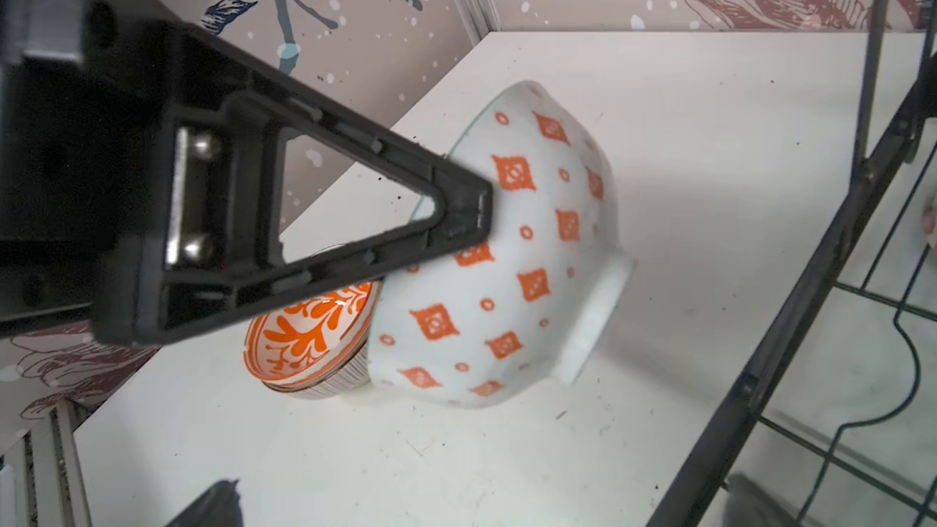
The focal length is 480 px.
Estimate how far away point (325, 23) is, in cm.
64.1
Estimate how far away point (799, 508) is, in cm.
23.4
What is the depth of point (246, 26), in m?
0.578
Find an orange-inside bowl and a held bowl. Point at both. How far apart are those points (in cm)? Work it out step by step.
Orange-inside bowl: at (311, 340), depth ≈ 39.8 cm
Held bowl: at (513, 265), depth ≈ 13.1 cm
Gap across the image ≈ 16.8 cm
Depth gap = 39.8 − 13.1 = 26.7 cm
Straight-line distance = √(gap across the image² + depth gap²) = √(16.8² + 26.7²) = 31.5 cm
